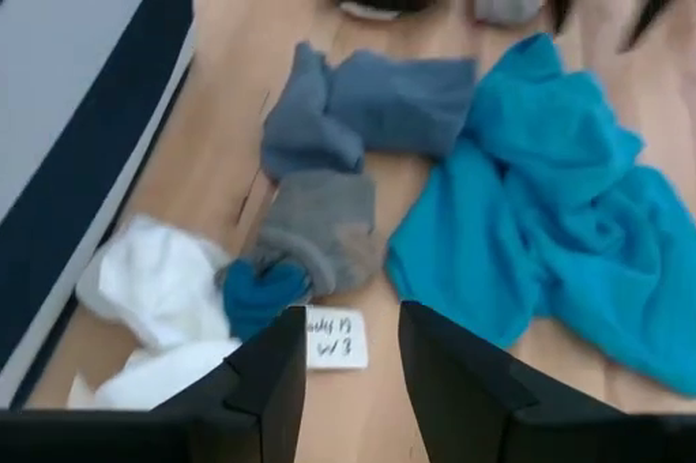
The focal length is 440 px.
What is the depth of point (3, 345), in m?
0.212
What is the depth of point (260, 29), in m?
0.408
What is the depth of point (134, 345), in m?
0.264
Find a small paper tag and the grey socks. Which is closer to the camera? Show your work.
Small paper tag: at (335, 338), depth ≈ 26.6 cm
Grey socks: at (327, 162), depth ≈ 30.9 cm
Comparison: 26.6 < 30.9
Answer: small paper tag
